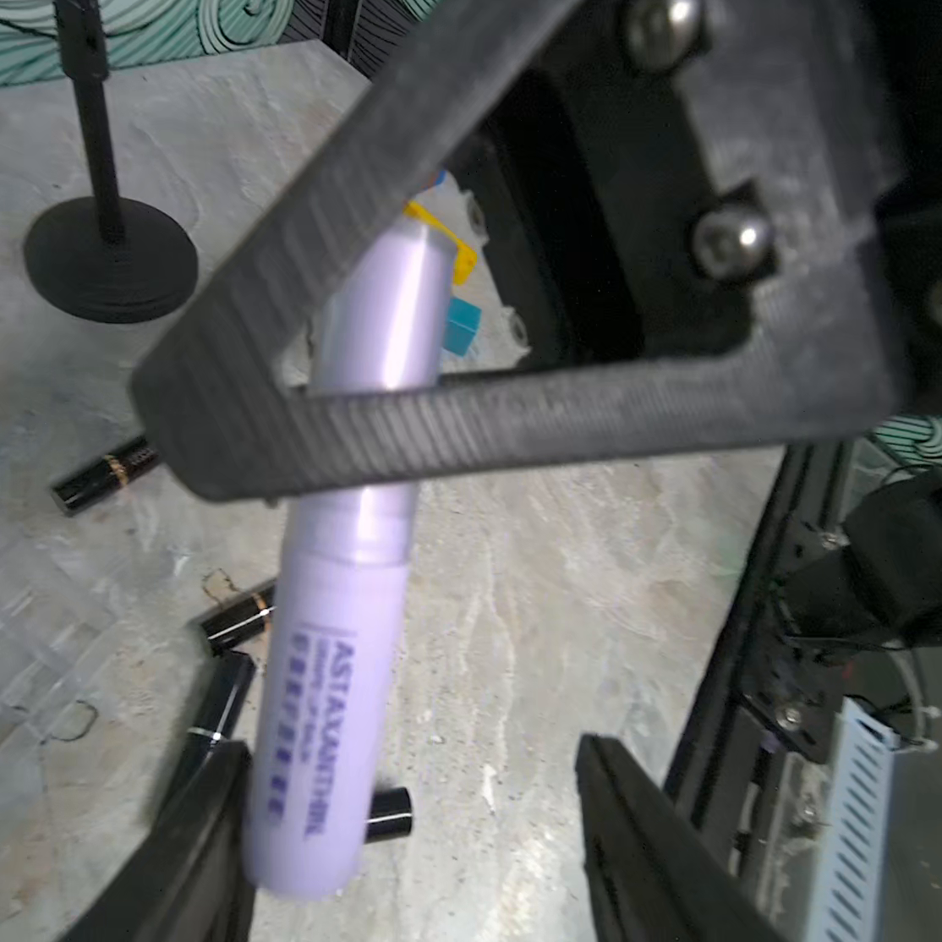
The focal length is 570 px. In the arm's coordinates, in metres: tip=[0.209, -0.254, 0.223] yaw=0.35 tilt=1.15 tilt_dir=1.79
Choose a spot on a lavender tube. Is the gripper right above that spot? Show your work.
Lavender tube: pixel (320, 718)
Going straight down, the gripper lands at: (280, 865)
Error right in the image ≈ -0.022 m (measured parallel to the ground, though from here the point appears right of the landing spot)
Error up in the image ≈ -0.001 m
Image right, in the arm's axes = (cos(yaw), sin(yaw)) = (cos(0.35), sin(0.35)) = (0.939, 0.343)
Image up, in the arm's axes = (-sin(yaw), cos(yaw)) = (-0.343, 0.939)
Move = error right × image right + error up × image up = -0.022 × (0.939, 0.343) + (-0.001) × (-0.343, 0.939) = (-0.020, -0.008) m
New position = tip + move = (0.209, -0.254) + (-0.020, -0.008) = (0.189, -0.262) m
Length of the move = √((-0.020)² + (-0.008)²) = 0.022 m
Lined up (within 0.02 m)? 0.022 ≥ 0.02, so no
